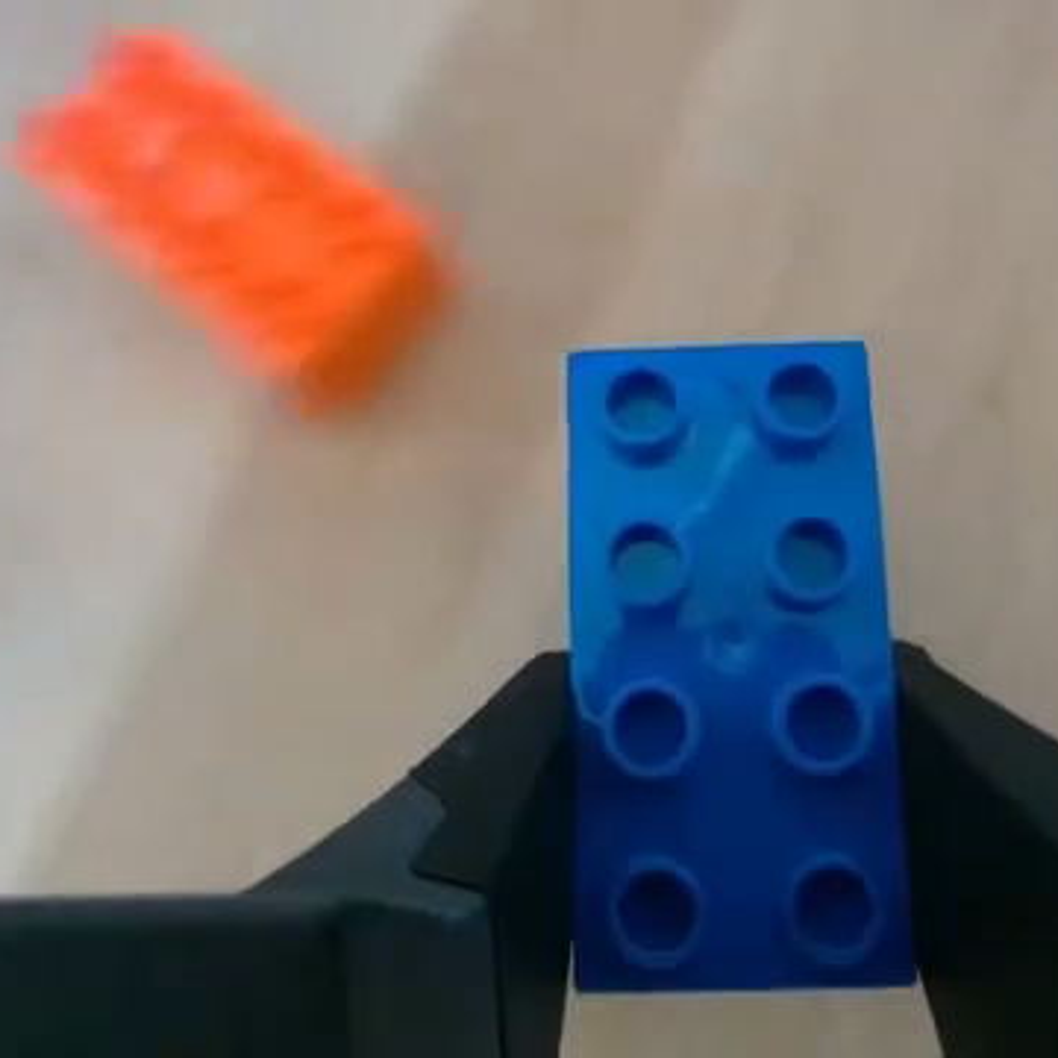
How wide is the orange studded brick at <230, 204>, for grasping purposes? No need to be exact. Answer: 0.03 m
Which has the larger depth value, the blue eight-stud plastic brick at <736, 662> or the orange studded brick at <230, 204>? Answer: the orange studded brick
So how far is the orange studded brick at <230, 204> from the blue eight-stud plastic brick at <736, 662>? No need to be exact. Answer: 0.11 m
